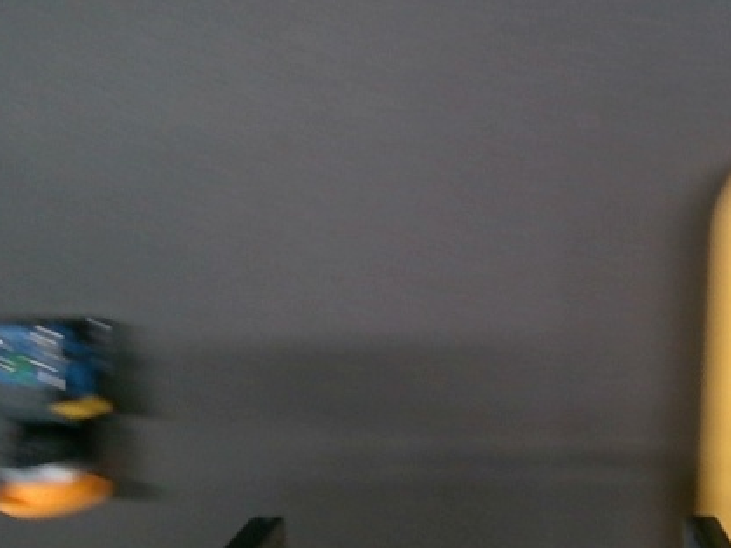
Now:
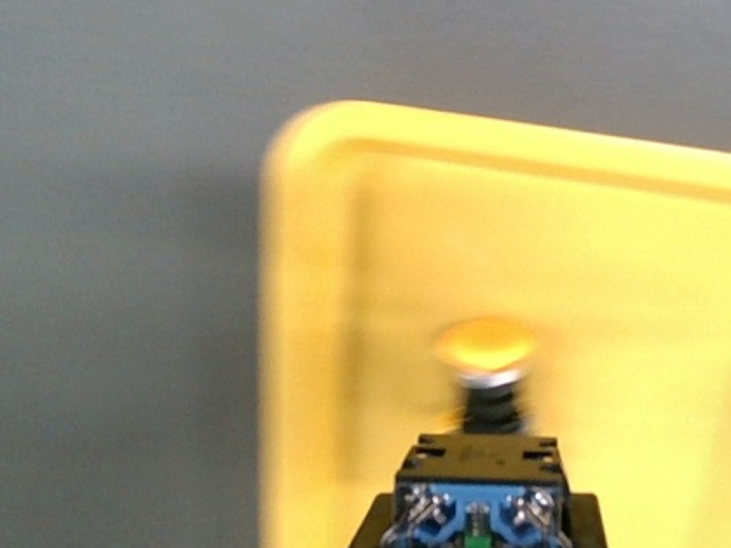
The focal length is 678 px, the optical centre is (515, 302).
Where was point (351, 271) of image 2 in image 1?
out of view
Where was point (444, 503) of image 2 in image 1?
moved
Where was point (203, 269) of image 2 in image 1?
[579, 362]
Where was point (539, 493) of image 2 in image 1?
moved
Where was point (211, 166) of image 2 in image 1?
[596, 234]
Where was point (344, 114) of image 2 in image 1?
out of view
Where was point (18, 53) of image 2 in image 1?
[376, 132]
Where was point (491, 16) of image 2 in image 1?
out of view
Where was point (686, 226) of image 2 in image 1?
out of view
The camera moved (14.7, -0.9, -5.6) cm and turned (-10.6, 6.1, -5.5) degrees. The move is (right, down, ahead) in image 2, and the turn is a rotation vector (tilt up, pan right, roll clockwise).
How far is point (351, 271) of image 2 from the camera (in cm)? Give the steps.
In image 1: out of view, so can't triangulate
Estimated depth: about 31.2 cm
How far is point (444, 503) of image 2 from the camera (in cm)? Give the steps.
In image 1: it moved, so can't triangulate
Estimated depth: about 12.6 cm
